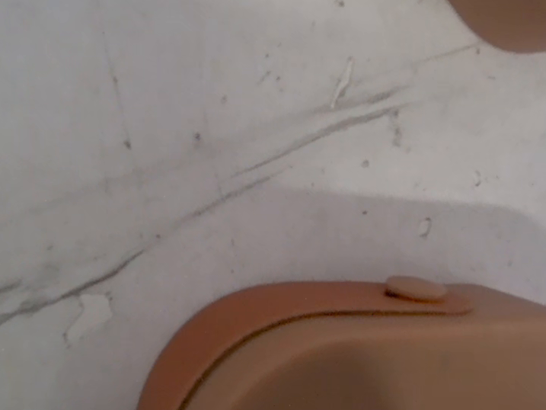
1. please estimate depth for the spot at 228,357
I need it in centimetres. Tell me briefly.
The spot at 228,357 has a depth from the camera of 8.7 centimetres.
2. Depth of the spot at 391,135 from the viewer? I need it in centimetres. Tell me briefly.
The spot at 391,135 appears at a camera distance of 11.5 centimetres.
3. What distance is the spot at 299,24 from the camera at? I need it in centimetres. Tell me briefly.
From where the picture was taken, the spot at 299,24 is about 10.3 centimetres away.
